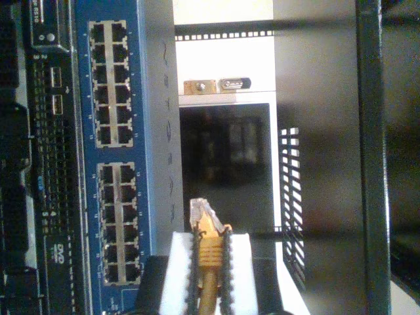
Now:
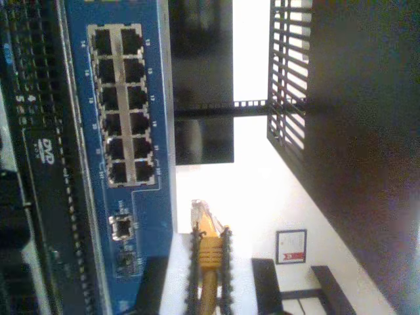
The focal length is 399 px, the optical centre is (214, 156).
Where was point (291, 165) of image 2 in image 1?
[301, 288]
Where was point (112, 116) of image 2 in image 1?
[110, 227]
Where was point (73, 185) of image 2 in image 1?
[76, 281]
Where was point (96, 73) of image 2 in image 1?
[101, 196]
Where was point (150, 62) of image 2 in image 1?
[139, 187]
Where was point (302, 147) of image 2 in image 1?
[306, 269]
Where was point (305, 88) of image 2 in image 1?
[303, 213]
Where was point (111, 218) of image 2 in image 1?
[104, 312]
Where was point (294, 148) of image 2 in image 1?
[302, 271]
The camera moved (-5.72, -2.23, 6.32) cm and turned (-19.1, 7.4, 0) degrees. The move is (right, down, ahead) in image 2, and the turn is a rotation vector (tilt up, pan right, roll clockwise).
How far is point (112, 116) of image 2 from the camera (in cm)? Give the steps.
Same point in image 1: (110, 227)
Lens distortion: small
Without the rotation = (110, 227) rotated by (19.1, -7.4, 0) degrees = (53, 93)
Shift in x = 53 - 112 = -59 px
Pixels from centre = 53 - 214 = -161 px
Depth = (focal length * move right - pixels from centre * move ahead) / shift = (399 * (-5.72) - (-161) * 6.32) / (-59) = (-2282.28 - (-1017.52)) / (-59) = -1264.76 / (-59) = 21.4 cm
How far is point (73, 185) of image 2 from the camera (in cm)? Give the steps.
Same point in image 1: (76, 281)
Lens distortion: small
Without the rotation = (76, 281) rotated by (19.1, -7.4, 0) degrees = (23, 147)
Shift in x = 23 - 73 = -50 px
Pixels from centre = 23 - 214 = -191 px
Depth = (focal length * move right - pixels from centre * move ahead) / shift = (399 * (-5.72) - (-191) * 6.32) / (-50) = (-2282.28 - (-1207.12)) / (-50) = -1075.16 / (-50) = 21.5 cm
